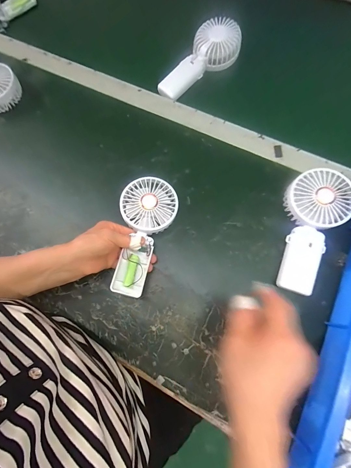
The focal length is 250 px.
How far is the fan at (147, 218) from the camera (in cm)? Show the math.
Opposite edges: (157, 177), (119, 293)
Actual span ≈ 18.5 cm
Apparent span = √((157 − 119)² + (293 − 177)²) = 122 px
Distance = focal length × actual span / apparent span = 250 × 18.5 / 122 = 37.9 cm
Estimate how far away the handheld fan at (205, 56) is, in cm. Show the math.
Opposite edges: (232, 19), (173, 101)
Actual span ≈ 19.2 cm
Apparent span = √((232 − 173)² + (101 − 19)²) = 101 px
Distance = focal length × actual span / apparent span = 250 × 19.2 / 101 = 47.5 cm
